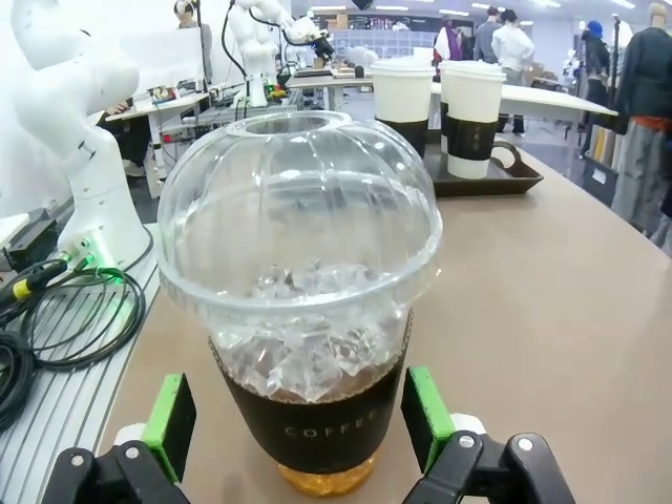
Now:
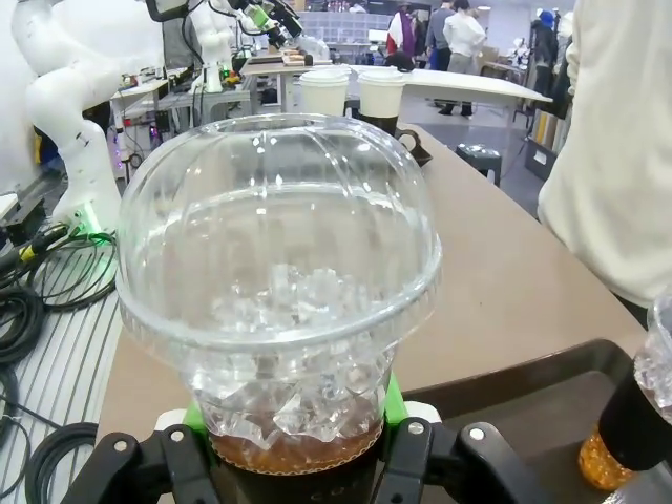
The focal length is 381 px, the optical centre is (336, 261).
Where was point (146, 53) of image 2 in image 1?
[184, 64]
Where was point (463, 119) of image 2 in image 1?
[515, 136]
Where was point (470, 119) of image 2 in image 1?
[523, 136]
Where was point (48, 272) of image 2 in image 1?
[48, 314]
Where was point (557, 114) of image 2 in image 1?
[615, 130]
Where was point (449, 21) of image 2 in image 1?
[497, 34]
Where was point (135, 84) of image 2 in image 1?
[173, 97]
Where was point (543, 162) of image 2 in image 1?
[602, 181]
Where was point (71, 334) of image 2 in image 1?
[66, 401]
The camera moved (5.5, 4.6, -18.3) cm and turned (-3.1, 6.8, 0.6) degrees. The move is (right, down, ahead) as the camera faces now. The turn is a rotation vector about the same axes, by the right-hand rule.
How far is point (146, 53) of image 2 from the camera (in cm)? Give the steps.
Same point in image 1: (184, 64)
Lens distortion: too large to triangulate
Depth by eye ≈ 197.6 cm
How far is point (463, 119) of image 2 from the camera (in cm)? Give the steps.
Same point in image 1: (515, 136)
Lens distortion: too large to triangulate
Depth by eye ≈ 466.6 cm
